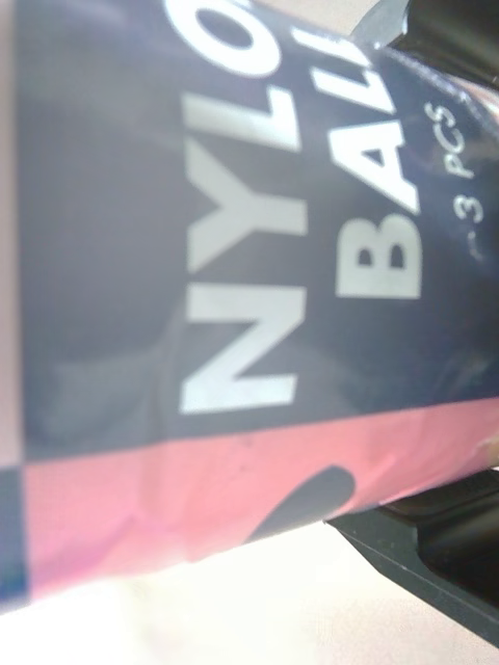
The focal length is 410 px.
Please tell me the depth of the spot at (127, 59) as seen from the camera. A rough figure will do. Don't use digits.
Forty-two millimetres.
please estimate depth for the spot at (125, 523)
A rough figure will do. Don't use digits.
Forty-six millimetres.
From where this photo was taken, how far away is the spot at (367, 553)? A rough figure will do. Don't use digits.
Sixty-six millimetres.
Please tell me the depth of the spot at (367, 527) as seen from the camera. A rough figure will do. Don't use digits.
Sixty-five millimetres.
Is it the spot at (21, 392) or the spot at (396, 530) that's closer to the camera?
The spot at (21, 392).
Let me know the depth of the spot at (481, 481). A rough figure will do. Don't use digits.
Sixty-five millimetres.
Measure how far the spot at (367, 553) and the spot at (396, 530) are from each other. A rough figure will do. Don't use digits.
Nine millimetres.
